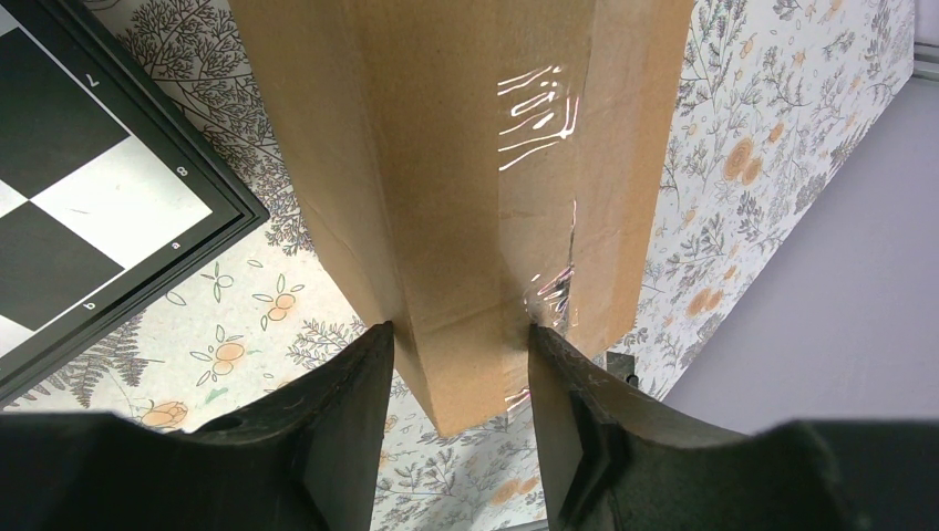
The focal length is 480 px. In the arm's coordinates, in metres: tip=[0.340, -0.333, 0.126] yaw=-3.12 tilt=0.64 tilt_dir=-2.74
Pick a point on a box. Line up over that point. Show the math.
Box: pixel (471, 115)
Where the gripper would land: (464, 330)
Error right in the image ≈ -0.005 m
Error up in the image ≈ 0.072 m
Image right, in the arm's axes = (cos(yaw), sin(yaw)) = (cos(-3.12), sin(-3.12)) = (-1.000, -0.022)
Image up, in the arm's axes = (-sin(yaw), cos(yaw)) = (0.022, -1.000)
Move = error right × image right + error up × image up = -0.005 × (-1.000, -0.022) + 0.072 × (0.022, -1.000) = (0.007, -0.072) m
Goal = tip + move = (0.340, -0.333) + (0.007, -0.072) = (0.347, -0.405) m
Length of the move = √(0.007² + (-0.072)²) = 0.072 m
Lined up before the move (within 0.02 m)? 0.072 ≥ 0.02, so no
